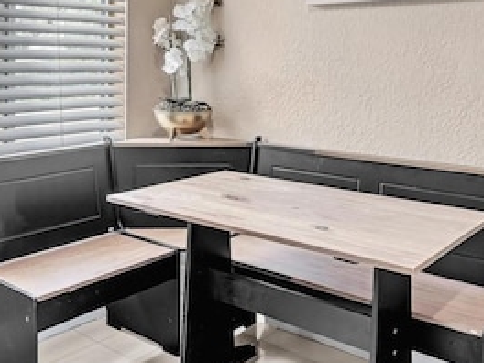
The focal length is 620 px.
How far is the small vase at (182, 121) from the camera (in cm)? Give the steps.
Edge pixels: (154, 115), (212, 115)
Real size ≈ 27.9 cm
Size in pixels = 212 - 154 = 58 px
Depth = focal length × real size / size in pixels = 620 × 27.9 / 58 = 298.2 cm
